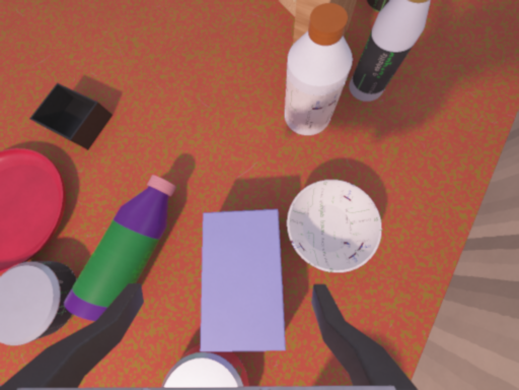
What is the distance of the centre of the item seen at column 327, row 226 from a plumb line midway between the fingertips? 0.101 m
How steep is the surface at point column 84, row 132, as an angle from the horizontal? 89°
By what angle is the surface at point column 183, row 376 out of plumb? 90°
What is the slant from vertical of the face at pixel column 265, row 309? 90°
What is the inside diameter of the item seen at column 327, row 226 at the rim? 0.094 m
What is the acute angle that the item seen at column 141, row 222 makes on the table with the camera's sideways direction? 65°
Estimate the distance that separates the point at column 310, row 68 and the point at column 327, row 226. 0.172 m
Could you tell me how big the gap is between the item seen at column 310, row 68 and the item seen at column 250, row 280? 0.115 m
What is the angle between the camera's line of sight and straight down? 14°
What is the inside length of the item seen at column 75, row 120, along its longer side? 0.068 m
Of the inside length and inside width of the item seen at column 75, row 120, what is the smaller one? 0.057 m
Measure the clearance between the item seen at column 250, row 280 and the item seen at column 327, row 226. 0.009 m
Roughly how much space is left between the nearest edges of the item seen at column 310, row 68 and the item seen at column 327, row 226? 0.075 m
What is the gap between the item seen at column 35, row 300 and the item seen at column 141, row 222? 0.012 m
